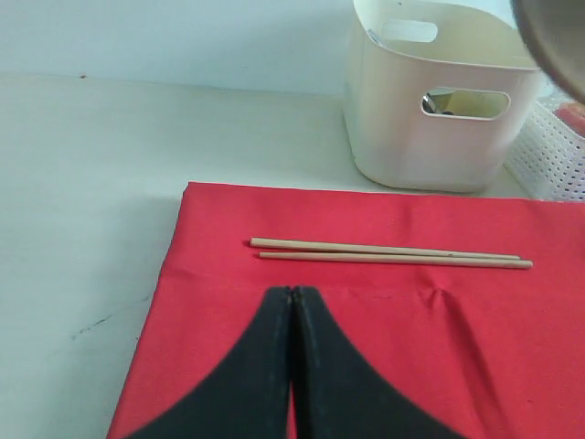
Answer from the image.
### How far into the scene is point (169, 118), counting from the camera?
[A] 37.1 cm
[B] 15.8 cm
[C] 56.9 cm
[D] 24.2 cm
[C] 56.9 cm

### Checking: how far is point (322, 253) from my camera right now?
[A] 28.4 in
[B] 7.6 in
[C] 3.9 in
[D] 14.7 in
[D] 14.7 in

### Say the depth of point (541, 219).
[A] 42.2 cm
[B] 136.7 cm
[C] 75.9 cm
[A] 42.2 cm

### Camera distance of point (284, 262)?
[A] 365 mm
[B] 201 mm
[A] 365 mm

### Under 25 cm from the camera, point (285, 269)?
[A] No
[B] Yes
[A] No

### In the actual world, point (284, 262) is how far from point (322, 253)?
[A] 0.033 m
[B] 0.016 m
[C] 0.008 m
[A] 0.033 m

